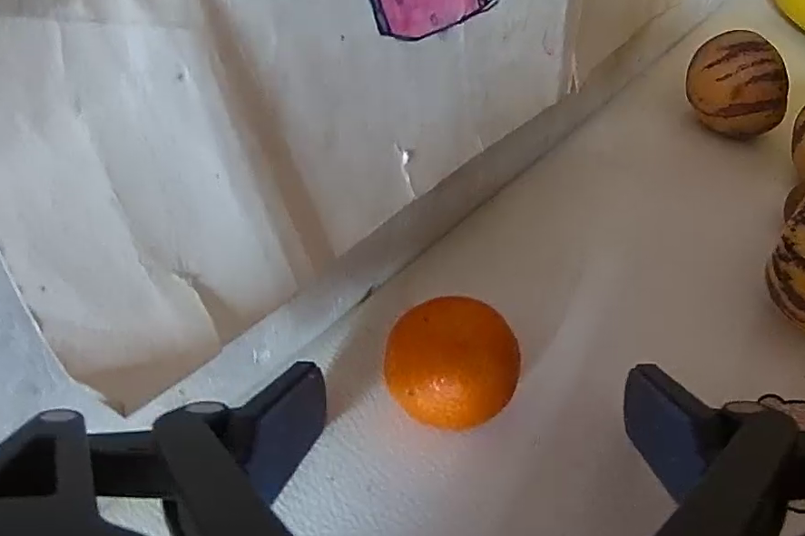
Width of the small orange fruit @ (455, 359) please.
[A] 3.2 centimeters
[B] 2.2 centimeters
A
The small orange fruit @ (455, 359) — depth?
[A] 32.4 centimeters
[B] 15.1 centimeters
B
